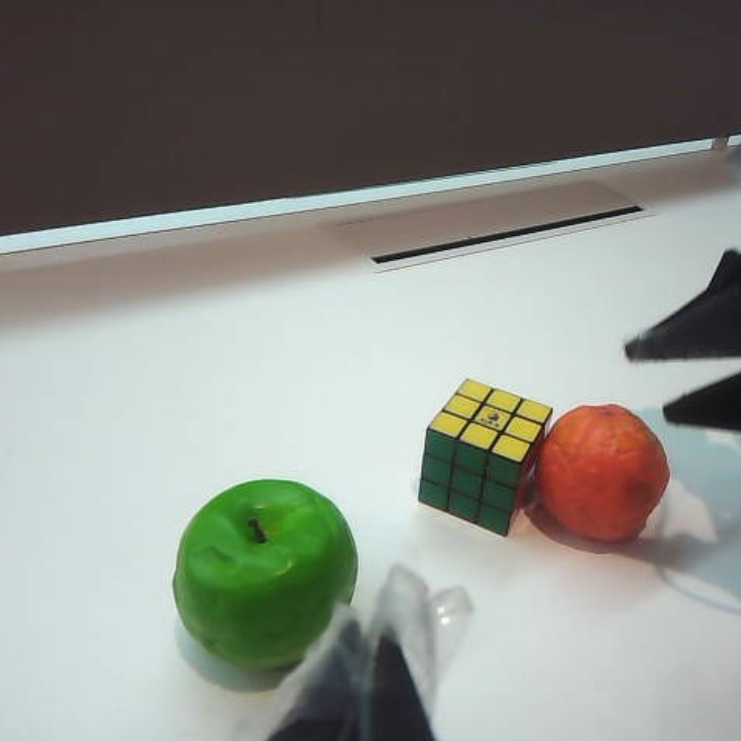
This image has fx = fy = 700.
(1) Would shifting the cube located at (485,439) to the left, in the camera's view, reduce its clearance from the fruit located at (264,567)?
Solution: Yes.
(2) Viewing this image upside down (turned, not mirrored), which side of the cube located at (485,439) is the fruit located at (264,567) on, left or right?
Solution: Right.
